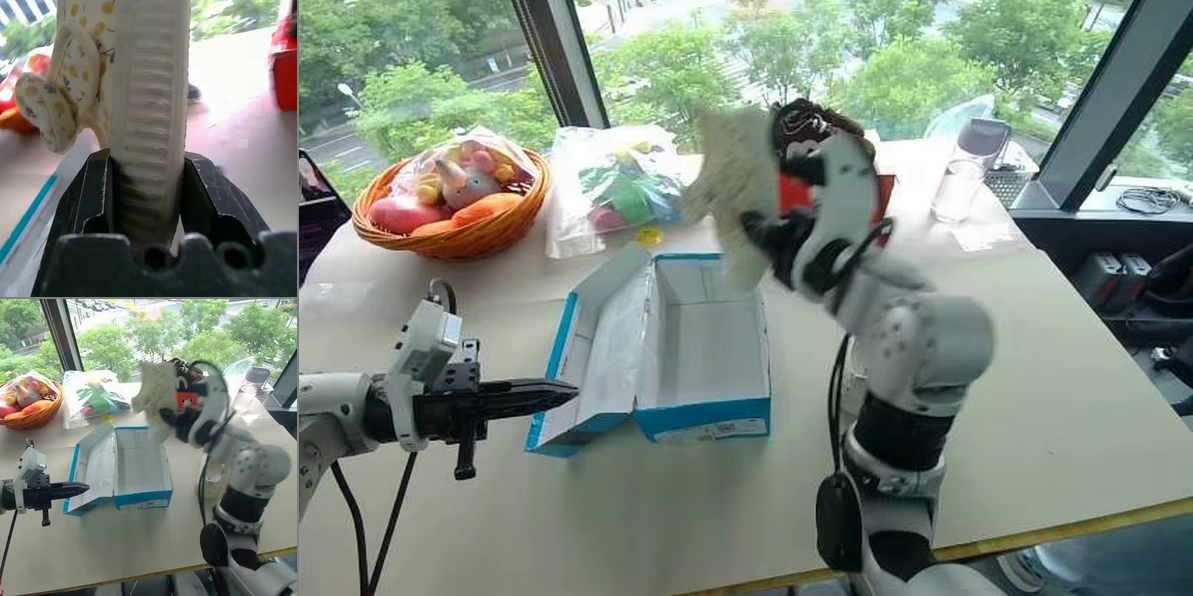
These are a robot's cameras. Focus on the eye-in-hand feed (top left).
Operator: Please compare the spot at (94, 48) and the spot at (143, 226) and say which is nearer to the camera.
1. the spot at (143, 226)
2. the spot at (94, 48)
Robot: 1.
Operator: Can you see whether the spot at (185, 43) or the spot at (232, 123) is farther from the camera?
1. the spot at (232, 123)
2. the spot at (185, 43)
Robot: 1.
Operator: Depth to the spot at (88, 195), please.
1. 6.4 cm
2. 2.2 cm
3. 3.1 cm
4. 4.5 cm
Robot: 1.
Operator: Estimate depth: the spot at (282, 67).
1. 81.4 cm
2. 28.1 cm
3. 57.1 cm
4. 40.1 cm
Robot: 2.
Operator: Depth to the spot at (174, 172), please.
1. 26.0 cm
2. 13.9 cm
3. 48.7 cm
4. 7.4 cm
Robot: 4.
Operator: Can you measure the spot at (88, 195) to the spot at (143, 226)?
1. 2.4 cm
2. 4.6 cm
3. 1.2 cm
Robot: 1.
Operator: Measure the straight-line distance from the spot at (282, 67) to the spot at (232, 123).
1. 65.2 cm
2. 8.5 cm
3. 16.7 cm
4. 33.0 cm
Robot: 2.
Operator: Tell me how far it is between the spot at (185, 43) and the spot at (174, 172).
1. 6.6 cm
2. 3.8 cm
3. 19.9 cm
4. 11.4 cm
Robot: 2.
